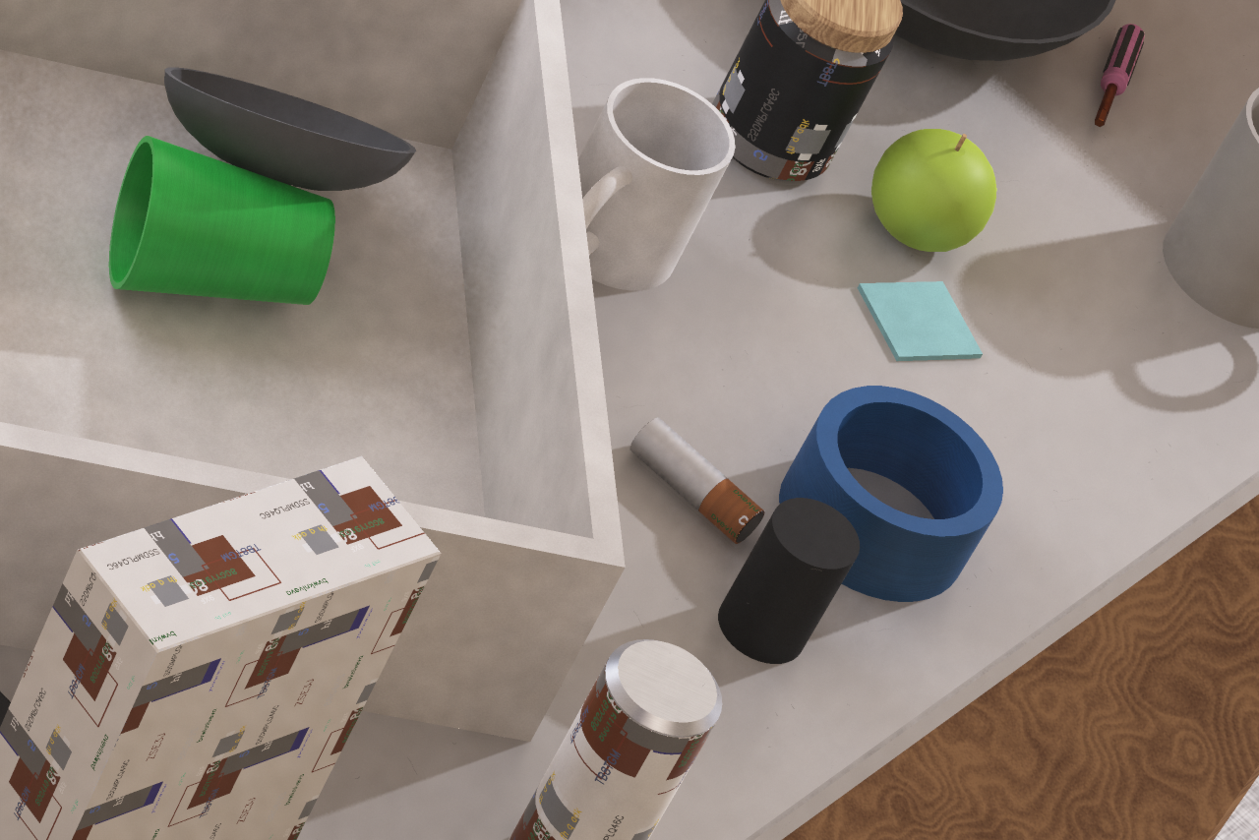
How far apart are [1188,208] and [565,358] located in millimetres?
513

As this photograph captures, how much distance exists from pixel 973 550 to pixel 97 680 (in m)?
0.603

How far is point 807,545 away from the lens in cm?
231.6

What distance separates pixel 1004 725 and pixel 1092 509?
0.800m

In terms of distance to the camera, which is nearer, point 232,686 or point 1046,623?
point 232,686

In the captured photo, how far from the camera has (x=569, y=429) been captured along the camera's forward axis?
225.1cm

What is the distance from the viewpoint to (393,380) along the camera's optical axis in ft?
7.842

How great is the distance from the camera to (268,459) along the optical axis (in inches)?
91.39

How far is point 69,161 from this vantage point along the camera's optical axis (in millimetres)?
2413

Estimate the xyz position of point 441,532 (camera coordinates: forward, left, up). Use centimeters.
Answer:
(215.8, 8.1, -4.8)

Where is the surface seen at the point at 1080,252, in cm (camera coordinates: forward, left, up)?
(266.0, -23.9, 8.9)

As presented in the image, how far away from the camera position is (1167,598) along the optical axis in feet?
10.425

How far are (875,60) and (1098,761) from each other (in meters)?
0.834

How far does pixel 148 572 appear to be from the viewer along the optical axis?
194.3cm

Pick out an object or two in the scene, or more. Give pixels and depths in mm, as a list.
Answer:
- tile [920, 321]: 2565 mm
- battery [696, 480]: 2397 mm

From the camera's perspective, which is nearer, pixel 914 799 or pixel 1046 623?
pixel 1046 623

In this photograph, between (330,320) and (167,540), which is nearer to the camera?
(167,540)

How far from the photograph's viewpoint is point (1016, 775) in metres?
3.312
